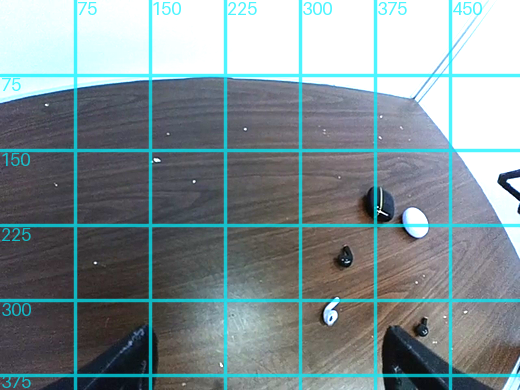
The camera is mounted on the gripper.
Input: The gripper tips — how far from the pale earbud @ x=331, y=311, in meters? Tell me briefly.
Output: Around 0.199 m, I'd say.
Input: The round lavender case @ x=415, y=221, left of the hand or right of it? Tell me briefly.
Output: Going by the photo, right.
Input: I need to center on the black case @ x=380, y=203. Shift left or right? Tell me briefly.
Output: Right, judging by the image.
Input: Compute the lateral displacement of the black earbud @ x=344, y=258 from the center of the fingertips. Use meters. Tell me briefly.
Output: Maybe 0.088 m right.
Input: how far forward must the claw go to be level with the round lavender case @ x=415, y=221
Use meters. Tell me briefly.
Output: Roughly 0.269 m ahead of the tips.
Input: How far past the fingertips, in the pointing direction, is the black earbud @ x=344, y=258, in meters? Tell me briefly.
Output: 0.193 m forward.
